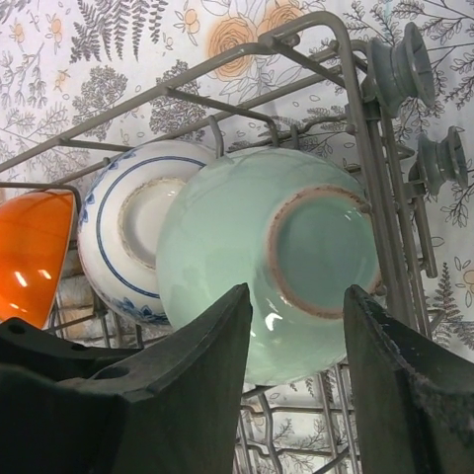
- gap fingertips the orange bowl at (x=16, y=252): 24.4 cm
- range to the teal bowl at (x=267, y=229) from gripper tips: 2.8 cm
- fingertip approach offset of the blue-and-white bowl at (x=135, y=188): 7.5 cm
- the blue-and-white bowl at (x=135, y=188) lateral position vs fingertips: 8.0 cm left
